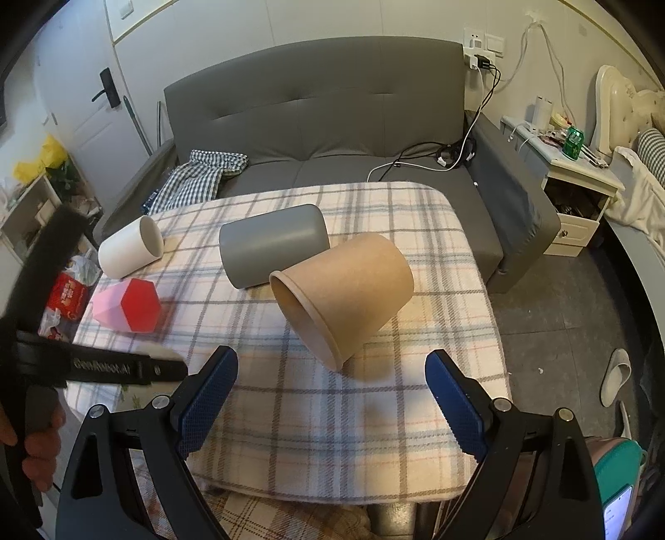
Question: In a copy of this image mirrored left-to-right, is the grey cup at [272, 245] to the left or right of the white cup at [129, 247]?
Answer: Left.

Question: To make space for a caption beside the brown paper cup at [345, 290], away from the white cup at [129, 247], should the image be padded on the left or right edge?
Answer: Right.

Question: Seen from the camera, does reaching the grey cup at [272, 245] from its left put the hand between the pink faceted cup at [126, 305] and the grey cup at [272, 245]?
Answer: Yes.

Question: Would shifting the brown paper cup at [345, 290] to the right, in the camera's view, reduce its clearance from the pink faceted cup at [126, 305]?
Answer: No.

